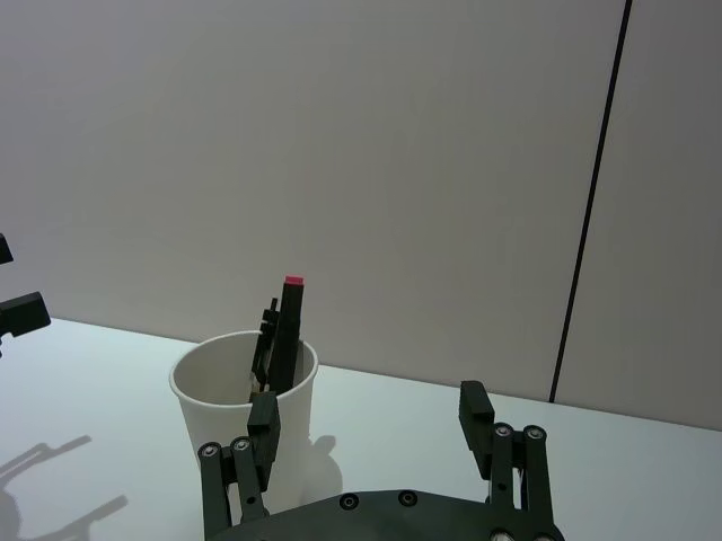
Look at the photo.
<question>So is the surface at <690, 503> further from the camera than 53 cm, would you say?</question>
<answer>No.</answer>
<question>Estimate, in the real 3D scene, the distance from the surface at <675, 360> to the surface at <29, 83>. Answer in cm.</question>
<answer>Approximately 68.5 cm.</answer>
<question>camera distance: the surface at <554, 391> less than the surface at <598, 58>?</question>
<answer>No.</answer>
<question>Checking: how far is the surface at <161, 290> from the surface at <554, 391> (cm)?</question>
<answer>Approximately 43.5 cm.</answer>
